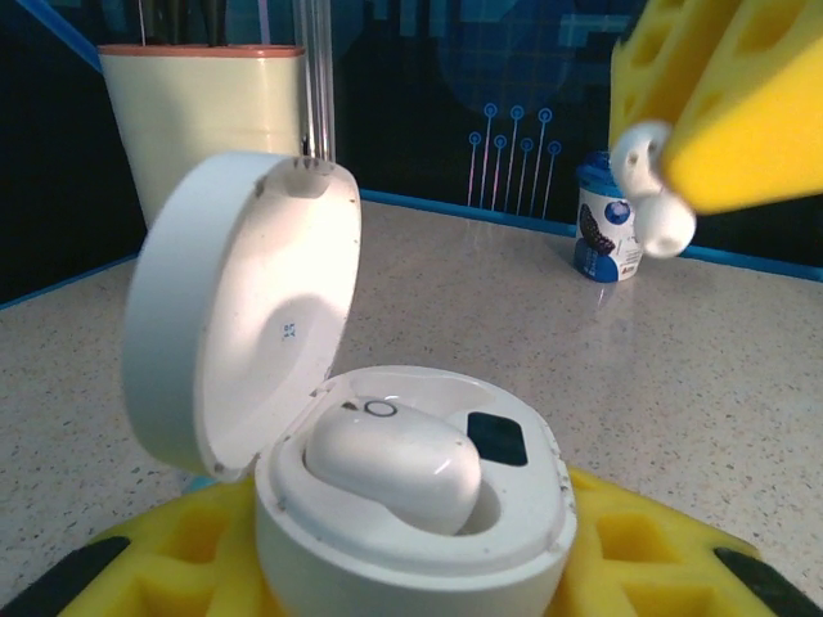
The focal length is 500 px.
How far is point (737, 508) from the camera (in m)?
0.259
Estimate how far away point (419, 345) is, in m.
0.389
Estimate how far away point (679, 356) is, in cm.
38.4
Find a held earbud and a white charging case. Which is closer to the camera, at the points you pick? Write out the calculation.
Held earbud: at (653, 193), depth ≈ 10.1 cm
White charging case: at (399, 566), depth ≈ 4.6 cm
Comparison: 4.6 < 10.1
Closer: white charging case
